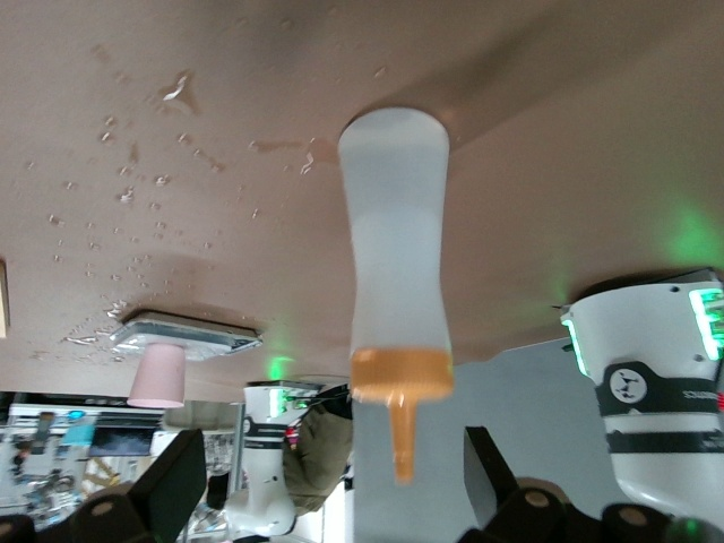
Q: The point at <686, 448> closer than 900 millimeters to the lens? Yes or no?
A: Yes.
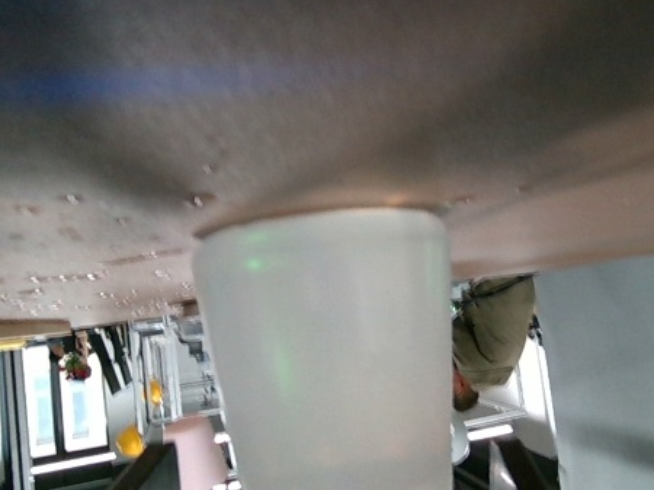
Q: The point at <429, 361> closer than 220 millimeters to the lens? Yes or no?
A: Yes.
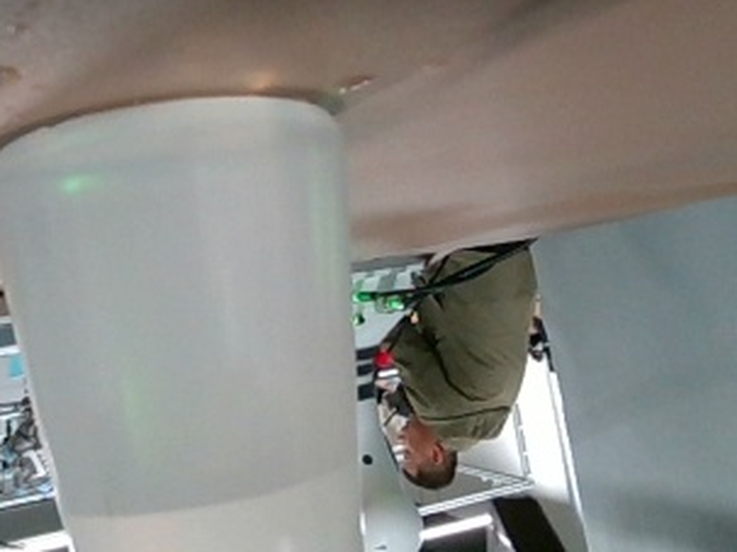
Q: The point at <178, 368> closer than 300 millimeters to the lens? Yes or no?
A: Yes.
